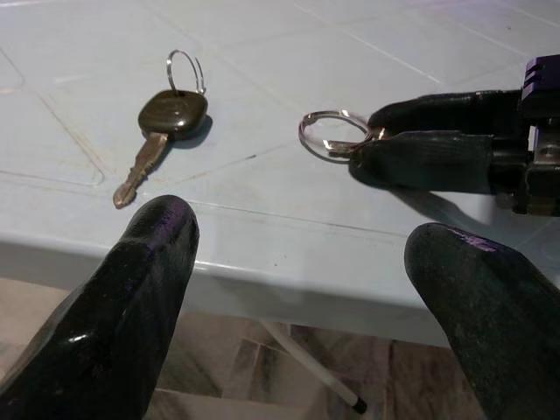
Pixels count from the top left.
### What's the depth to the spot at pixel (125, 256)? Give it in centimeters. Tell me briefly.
Maybe 6.9 centimeters.

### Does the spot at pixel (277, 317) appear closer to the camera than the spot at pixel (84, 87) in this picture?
Yes.

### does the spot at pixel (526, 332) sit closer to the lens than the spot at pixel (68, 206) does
Yes.

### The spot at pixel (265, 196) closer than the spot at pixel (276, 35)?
Yes.

